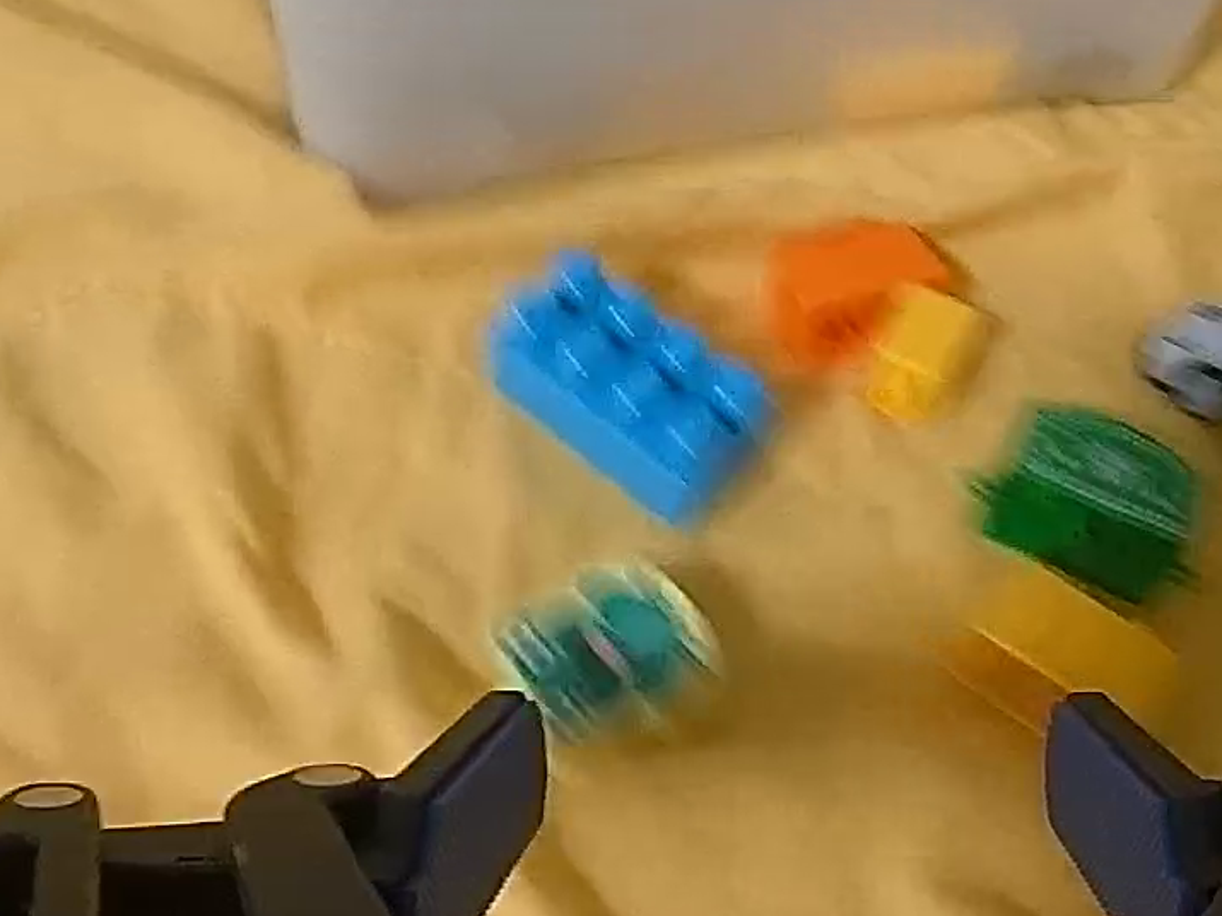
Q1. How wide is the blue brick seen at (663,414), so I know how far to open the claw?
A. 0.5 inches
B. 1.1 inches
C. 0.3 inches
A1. B

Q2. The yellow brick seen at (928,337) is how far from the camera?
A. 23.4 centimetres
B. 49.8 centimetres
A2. A

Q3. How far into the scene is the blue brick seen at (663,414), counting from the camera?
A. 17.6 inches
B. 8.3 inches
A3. B

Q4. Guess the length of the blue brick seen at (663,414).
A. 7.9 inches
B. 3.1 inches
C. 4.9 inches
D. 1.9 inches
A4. D

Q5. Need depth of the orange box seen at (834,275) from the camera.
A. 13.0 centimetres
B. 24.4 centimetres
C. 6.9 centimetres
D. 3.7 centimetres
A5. B

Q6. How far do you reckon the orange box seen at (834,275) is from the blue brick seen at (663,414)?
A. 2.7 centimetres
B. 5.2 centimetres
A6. B

